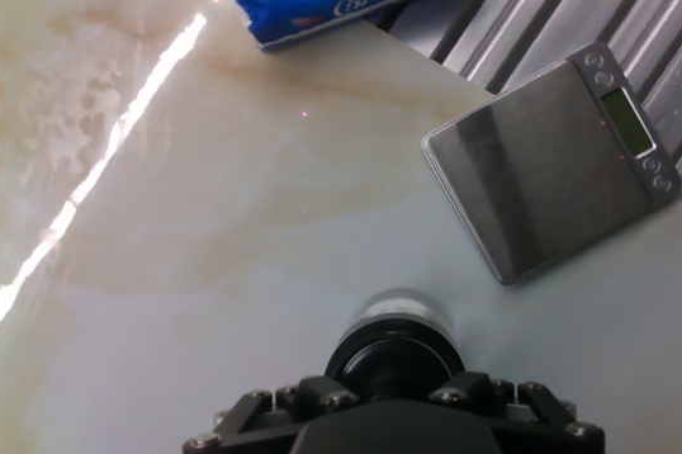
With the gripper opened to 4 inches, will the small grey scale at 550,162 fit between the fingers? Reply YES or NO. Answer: NO.
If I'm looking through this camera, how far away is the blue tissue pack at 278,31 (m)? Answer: ~0.329 meters.
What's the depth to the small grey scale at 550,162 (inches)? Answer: ~13.4 inches.
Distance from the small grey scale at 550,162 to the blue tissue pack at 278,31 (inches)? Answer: ~6.9 inches.
